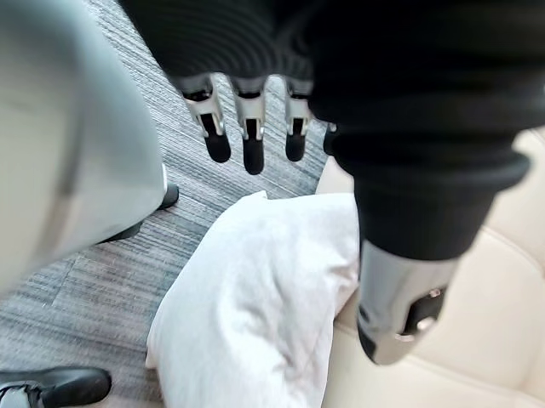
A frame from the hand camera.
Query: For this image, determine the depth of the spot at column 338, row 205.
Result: Close to 30.9 centimeters.
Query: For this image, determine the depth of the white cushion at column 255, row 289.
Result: Close to 29.7 centimeters.
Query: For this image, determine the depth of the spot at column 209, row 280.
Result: Close to 34.1 centimeters.
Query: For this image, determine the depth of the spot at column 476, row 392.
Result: Close to 32.3 centimeters.
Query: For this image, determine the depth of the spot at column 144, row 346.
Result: Close to 50.9 centimeters.
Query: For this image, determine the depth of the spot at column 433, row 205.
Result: Close to 5.2 centimeters.
